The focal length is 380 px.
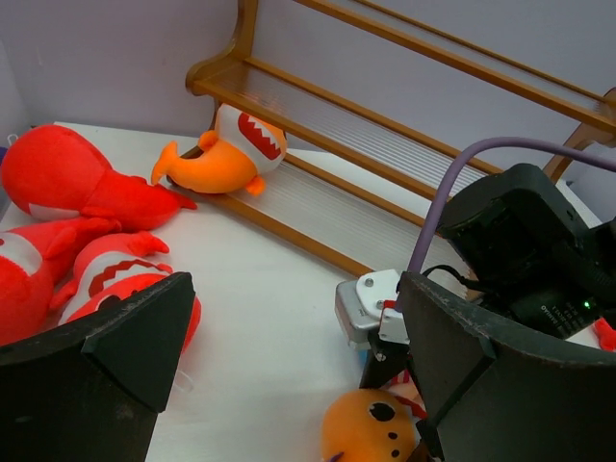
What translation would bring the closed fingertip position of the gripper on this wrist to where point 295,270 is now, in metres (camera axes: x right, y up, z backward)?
(-0.016, -0.031, -0.371)

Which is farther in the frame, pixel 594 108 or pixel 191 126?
pixel 191 126

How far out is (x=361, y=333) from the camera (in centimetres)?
23.3

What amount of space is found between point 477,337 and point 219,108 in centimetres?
55.4

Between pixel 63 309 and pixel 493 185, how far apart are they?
401 mm

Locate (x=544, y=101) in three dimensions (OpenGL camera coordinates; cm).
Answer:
(23.8, 13.8, -38.0)

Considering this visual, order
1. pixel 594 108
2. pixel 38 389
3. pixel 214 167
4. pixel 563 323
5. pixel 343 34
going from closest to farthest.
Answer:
pixel 38 389 → pixel 563 323 → pixel 594 108 → pixel 214 167 → pixel 343 34

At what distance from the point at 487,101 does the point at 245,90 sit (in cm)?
48.4

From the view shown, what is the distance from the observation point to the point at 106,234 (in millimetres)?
440

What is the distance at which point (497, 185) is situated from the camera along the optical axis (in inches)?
9.25

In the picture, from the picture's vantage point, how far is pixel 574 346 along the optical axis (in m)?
0.075

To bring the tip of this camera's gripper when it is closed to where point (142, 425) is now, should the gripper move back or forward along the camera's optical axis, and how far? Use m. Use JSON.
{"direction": "back", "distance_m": 0.044}

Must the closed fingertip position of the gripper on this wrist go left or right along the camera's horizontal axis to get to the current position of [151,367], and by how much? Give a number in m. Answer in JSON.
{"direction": "left", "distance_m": 0.042}

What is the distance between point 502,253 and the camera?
0.238 metres

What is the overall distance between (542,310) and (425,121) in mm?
577

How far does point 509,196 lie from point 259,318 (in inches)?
12.61

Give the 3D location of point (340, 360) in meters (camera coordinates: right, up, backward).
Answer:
(0.035, -0.146, -0.445)

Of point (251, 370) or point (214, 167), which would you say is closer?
point (251, 370)

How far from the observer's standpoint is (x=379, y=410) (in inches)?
12.56

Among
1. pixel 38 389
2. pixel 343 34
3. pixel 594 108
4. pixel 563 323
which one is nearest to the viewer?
pixel 38 389

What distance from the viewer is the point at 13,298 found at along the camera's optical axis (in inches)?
12.39

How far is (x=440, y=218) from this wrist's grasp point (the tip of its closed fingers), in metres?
0.147

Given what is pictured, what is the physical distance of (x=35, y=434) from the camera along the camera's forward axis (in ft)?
0.219

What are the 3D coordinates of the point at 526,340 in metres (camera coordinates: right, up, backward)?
(0.045, -0.022, -0.078)

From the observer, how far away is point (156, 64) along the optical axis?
575 mm

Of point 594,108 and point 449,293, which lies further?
point 594,108

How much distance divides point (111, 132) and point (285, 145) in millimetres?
299
